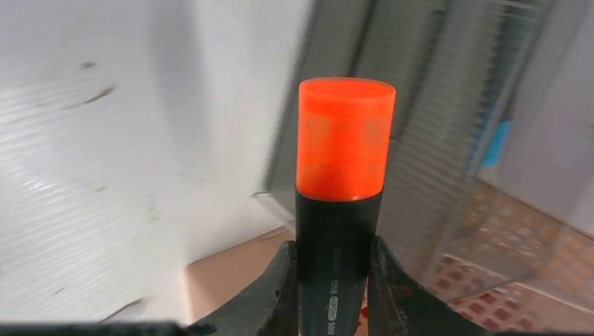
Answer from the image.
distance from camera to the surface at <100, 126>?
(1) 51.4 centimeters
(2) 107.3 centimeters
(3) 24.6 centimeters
(3) 24.6 centimeters

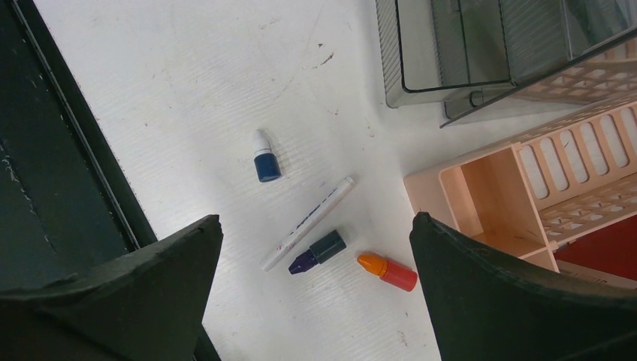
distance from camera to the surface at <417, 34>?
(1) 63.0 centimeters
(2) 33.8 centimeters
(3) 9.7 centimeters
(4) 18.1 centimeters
(2) 33.8 centimeters

